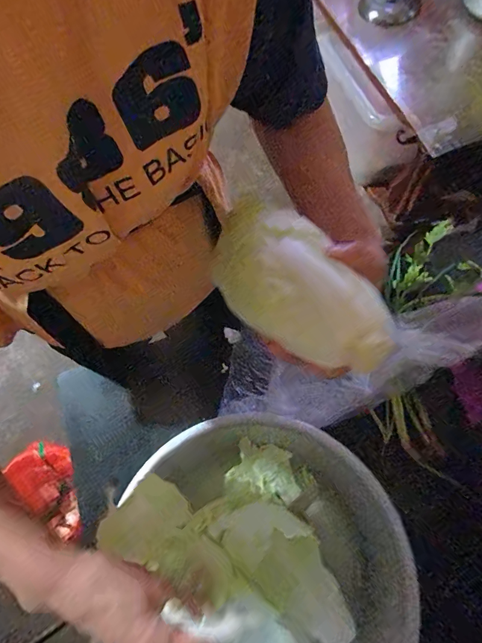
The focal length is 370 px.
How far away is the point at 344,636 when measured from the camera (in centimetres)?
43.3

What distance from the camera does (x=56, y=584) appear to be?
0.909 feet

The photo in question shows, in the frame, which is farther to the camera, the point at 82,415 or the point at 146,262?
the point at 82,415

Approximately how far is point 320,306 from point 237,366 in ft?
1.277

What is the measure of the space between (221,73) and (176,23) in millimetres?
53

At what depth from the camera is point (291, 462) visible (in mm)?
531

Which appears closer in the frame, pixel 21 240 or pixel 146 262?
pixel 21 240

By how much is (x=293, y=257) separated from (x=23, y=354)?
554 millimetres

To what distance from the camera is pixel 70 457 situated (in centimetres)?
59.6

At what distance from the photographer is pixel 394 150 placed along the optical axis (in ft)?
3.490

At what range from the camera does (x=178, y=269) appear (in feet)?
1.340

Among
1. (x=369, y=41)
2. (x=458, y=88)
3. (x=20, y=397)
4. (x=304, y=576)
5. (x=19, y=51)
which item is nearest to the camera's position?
(x=19, y=51)

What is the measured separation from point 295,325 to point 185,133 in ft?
0.512

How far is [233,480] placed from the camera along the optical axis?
1.710 feet

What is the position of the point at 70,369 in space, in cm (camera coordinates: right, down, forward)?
(-29.6, 8.3, 64.4)

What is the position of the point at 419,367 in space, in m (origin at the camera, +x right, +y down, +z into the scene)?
(0.280, 0.072, 0.583)

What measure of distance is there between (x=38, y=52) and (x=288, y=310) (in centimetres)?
19.8

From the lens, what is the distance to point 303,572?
0.489m

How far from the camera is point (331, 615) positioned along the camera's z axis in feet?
1.478

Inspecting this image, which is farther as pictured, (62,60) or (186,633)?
(186,633)

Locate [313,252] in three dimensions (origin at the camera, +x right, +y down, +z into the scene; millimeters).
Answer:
(54, -51, 275)

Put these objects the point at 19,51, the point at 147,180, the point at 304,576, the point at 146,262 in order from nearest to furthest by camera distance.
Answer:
the point at 19,51 → the point at 147,180 → the point at 146,262 → the point at 304,576

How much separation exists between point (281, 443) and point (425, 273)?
1.266 ft
